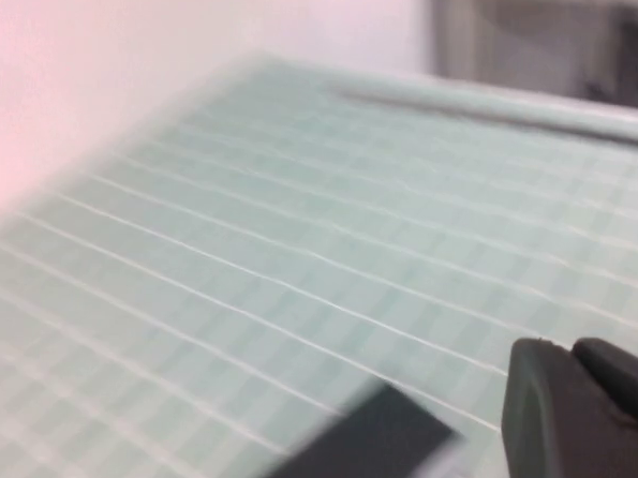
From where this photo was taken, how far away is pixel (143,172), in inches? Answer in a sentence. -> Pixel (143,172) appears at a camera distance of 28 in.
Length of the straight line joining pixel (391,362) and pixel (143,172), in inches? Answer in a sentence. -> The segment joining pixel (391,362) and pixel (143,172) has a length of 15 in.
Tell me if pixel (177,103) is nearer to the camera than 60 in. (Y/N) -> Y.
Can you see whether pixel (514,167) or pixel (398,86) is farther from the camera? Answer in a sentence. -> Between pixel (514,167) and pixel (398,86), the one lying at greater depth is pixel (398,86).
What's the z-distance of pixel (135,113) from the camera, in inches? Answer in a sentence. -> The distance from the camera to pixel (135,113) is 30 in.
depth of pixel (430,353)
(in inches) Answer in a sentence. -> The estimated depth of pixel (430,353) from the camera is 18 in.
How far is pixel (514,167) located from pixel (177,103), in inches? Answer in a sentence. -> As the crow flies, pixel (514,167) to pixel (177,103) is 17 in.
